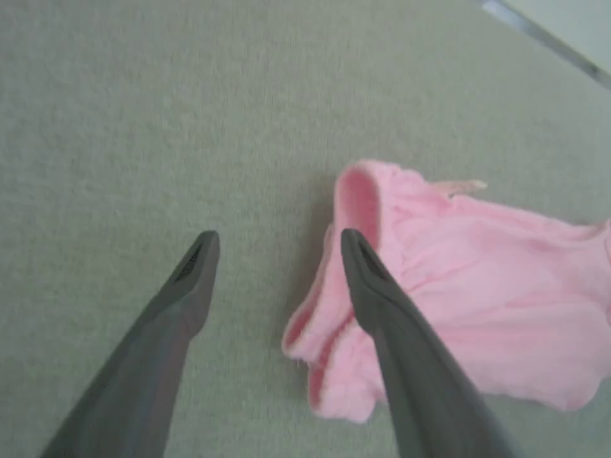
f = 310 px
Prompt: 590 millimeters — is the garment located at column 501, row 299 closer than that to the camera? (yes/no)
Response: yes

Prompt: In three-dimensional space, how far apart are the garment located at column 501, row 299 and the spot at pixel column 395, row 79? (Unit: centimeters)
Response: ~18.0 centimeters

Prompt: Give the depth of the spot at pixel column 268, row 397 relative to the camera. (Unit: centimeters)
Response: ~17.1 centimeters

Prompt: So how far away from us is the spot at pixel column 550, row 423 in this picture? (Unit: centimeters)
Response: ~28.2 centimeters

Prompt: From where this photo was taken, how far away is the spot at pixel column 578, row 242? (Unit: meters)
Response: ~0.291 meters

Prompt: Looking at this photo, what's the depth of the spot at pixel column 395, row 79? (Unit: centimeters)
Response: ~24.3 centimeters

